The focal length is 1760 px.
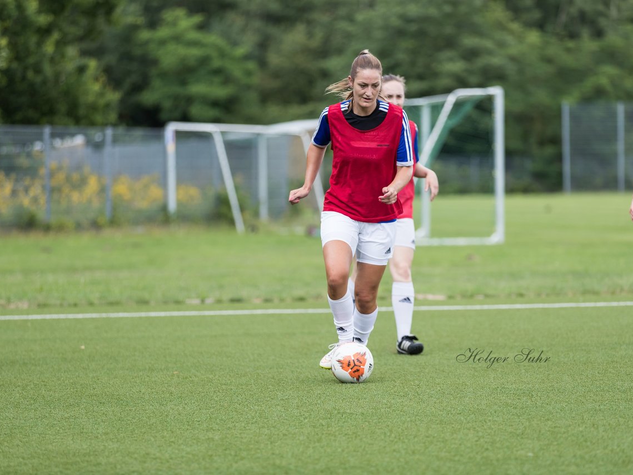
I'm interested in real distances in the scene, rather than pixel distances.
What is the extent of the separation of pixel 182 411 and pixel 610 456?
303 centimetres

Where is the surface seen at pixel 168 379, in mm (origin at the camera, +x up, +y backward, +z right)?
(-993, -12333, -1033)

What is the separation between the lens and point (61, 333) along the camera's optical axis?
56.0 feet

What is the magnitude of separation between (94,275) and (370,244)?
16.2 m

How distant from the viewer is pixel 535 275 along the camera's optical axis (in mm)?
26563

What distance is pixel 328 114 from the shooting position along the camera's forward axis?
11.9m

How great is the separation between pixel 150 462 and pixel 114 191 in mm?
38301

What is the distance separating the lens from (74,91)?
5541 centimetres

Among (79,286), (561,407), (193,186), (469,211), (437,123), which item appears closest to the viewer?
(561,407)

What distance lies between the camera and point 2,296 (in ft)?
73.2

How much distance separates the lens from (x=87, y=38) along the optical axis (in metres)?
59.8

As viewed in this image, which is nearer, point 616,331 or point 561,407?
point 561,407

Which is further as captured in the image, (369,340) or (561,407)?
(369,340)

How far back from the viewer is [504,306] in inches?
796

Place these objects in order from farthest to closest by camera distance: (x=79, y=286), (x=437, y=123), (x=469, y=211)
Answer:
1. (x=469, y=211)
2. (x=437, y=123)
3. (x=79, y=286)

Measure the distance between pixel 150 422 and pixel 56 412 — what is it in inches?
33.0

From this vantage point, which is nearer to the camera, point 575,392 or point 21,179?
point 575,392

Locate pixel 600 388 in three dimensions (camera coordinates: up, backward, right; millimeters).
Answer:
(-947, -11062, 1783)

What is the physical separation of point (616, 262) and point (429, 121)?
1091 centimetres

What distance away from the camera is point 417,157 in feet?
46.8

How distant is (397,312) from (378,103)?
10.0 ft

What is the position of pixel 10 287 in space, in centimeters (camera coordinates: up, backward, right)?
(-69, -2444, -424)

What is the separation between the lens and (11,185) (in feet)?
141
